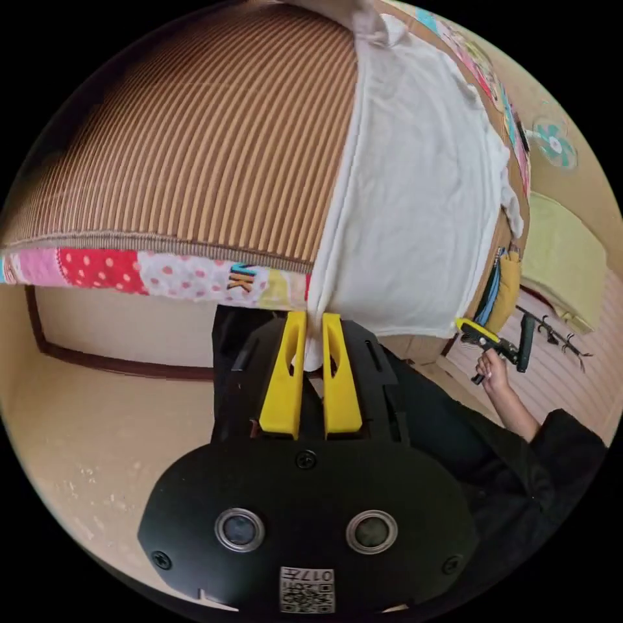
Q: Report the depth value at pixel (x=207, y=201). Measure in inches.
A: around 4.9 inches
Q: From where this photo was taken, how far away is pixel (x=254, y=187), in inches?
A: around 5.3 inches
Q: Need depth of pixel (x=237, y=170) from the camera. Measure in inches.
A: around 4.7 inches
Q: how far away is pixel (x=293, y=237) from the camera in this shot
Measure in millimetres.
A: around 173 millimetres
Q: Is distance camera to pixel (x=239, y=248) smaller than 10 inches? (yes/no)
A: yes
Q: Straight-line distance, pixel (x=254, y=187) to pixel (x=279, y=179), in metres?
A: around 0.023 metres
